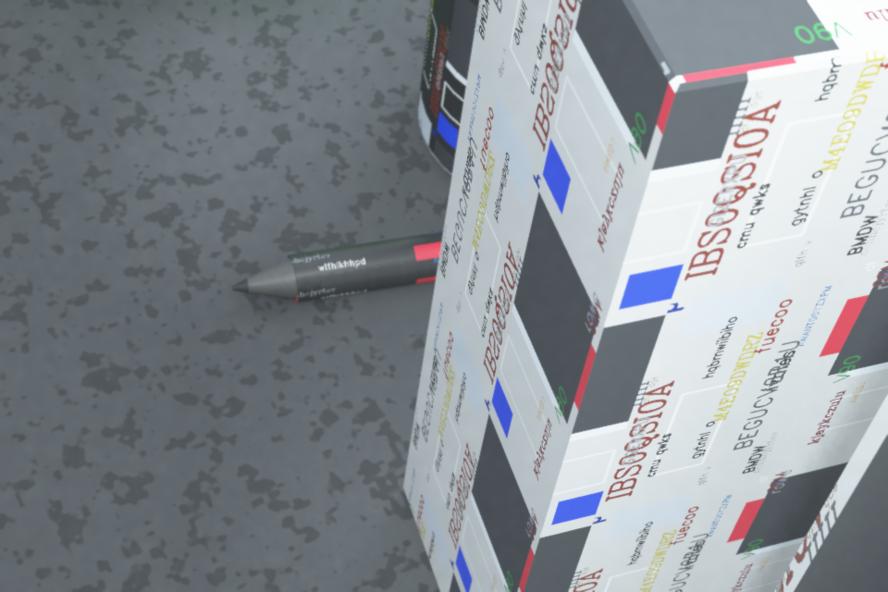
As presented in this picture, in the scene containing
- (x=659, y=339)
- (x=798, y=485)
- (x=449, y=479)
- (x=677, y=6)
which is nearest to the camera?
(x=677, y=6)

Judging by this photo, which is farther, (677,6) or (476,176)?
(476,176)

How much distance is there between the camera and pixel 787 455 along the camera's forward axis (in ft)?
0.958

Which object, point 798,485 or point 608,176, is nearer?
point 608,176

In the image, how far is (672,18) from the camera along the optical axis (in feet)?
0.670

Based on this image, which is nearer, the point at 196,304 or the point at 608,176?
the point at 608,176

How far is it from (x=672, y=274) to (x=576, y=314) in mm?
21

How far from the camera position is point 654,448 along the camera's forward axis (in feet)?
0.893

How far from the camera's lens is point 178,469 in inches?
15.05

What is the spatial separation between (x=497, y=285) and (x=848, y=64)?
94 mm

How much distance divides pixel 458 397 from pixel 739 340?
8.3 cm

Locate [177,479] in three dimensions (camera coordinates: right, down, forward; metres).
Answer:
(-0.065, 0.045, 0.380)

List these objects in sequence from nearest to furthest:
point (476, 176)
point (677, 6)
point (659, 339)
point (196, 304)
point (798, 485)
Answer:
point (677, 6) → point (659, 339) → point (476, 176) → point (798, 485) → point (196, 304)

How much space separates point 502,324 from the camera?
28.3 cm

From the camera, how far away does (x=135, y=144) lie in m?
0.447

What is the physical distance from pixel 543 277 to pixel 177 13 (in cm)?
26.0

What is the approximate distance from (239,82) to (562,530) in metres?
0.226

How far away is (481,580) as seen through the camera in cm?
33.1

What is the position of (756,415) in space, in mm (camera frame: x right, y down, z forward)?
(55, 21, 275)

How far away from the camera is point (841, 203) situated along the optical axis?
229mm

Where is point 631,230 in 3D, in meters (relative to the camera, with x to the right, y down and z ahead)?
(0.026, -0.009, 0.218)

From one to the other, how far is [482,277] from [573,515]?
47mm

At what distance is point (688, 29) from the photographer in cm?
20.3
